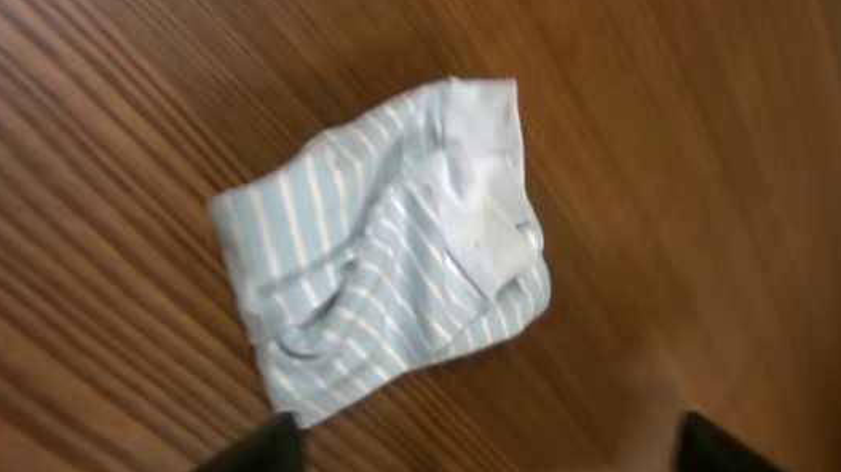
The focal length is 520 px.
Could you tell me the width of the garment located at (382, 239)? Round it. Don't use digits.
thirteen centimetres

